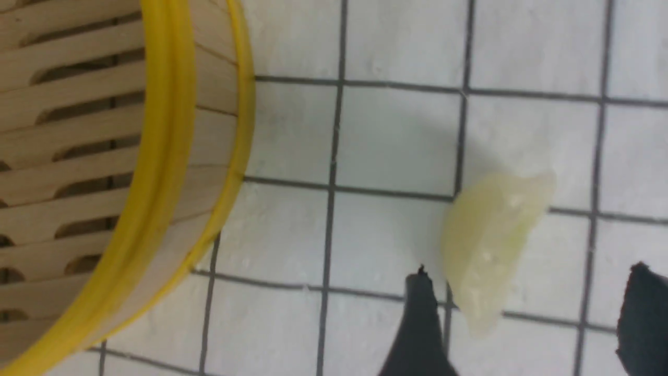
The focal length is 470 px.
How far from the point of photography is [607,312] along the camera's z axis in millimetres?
181

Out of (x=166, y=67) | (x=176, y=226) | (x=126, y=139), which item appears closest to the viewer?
(x=166, y=67)

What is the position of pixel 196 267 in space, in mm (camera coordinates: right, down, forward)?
(-64, 31, 207)

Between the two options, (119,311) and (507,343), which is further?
(507,343)

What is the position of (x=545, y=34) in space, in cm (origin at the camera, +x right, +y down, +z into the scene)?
(7.7, -6.2, 18.2)

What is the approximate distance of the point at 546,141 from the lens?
0.183 metres

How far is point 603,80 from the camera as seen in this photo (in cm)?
18.0

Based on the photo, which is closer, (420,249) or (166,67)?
(166,67)

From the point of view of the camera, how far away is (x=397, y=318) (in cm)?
19.4

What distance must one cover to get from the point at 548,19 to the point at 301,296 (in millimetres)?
147

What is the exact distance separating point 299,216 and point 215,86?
63mm

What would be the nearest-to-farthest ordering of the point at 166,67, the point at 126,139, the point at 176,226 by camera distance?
the point at 166,67 < the point at 176,226 < the point at 126,139

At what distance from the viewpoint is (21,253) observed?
0.626ft

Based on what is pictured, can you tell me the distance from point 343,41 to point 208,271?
0.372ft

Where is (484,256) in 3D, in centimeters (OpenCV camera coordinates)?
(5.5, 2.3, 18.7)

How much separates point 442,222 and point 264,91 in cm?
9.2

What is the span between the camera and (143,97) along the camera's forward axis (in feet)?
0.598

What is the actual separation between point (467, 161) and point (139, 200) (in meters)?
0.120

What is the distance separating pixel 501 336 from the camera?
0.615ft

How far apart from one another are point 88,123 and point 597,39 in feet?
0.644

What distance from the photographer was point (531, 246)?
18.5 centimetres

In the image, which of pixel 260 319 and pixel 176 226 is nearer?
pixel 176 226

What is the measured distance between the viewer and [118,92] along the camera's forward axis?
180 mm
